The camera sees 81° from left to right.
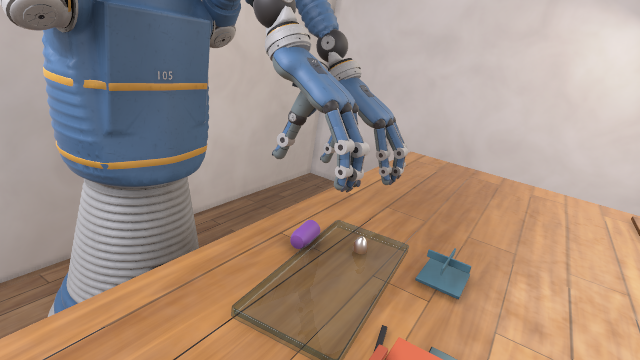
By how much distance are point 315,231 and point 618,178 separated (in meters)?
2.488

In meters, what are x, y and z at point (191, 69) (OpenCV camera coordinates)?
(-0.414, -0.356, 1.209)

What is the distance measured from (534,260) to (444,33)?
2.267 meters

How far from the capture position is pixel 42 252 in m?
1.764

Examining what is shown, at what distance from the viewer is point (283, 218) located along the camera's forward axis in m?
0.956

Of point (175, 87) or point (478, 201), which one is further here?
point (478, 201)

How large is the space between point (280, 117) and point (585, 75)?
210.6cm

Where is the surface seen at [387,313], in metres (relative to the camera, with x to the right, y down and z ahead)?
(0.120, 0.237, 0.668)

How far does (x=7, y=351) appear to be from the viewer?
0.481m

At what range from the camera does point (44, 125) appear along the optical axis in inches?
63.36

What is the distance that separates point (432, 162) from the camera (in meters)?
1.721

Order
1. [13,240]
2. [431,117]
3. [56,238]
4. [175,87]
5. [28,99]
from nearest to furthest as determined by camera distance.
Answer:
[175,87]
[28,99]
[13,240]
[56,238]
[431,117]

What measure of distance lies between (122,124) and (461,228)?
1008mm

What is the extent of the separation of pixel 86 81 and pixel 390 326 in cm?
96.6

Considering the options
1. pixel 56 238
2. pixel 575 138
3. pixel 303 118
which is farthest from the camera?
pixel 575 138

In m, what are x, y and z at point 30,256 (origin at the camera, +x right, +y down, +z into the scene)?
(-1.329, 0.351, 1.725)

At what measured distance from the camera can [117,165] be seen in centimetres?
108.3

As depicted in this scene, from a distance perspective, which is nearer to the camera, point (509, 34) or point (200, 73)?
point (200, 73)

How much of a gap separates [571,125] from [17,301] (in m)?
3.189

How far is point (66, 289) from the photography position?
131.3 centimetres

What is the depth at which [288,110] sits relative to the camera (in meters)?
3.072

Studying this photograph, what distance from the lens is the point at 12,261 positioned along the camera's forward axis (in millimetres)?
1667

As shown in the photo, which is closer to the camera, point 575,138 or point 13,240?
point 13,240
